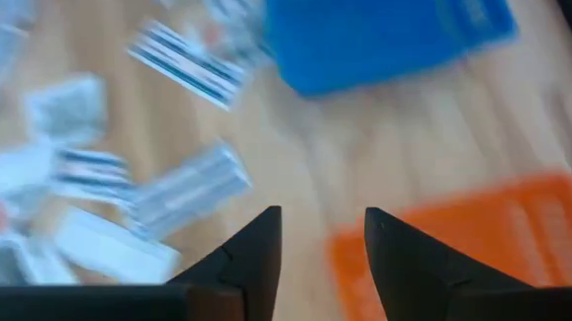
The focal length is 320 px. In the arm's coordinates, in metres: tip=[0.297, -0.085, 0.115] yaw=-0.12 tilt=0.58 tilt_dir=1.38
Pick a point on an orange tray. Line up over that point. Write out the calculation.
Orange tray: pixel (491, 252)
Spot straight below the gripper: (302, 228)
Error right in the image ≈ 0.142 m
Error up in the image ≈ -0.018 m
Image right, in the arm's axes = (cos(yaw), sin(yaw)) = (cos(-0.12), sin(-0.12)) = (0.993, -0.120)
Image up, in the arm's axes = (-sin(yaw), cos(yaw)) = (0.120, 0.993)
Move = error right × image right + error up × image up = 0.142 × (0.993, -0.120) + (-0.018) × (0.120, 0.993) = (0.139, -0.035) m
Goal = tip + move = (0.297, -0.085) + (0.139, -0.035) = (0.436, -0.120) m
Length of the move = √(0.139² + (-0.035)²) = 0.143 m
Lined up already (within 0.02 m)? 0.143 ≥ 0.02, so no
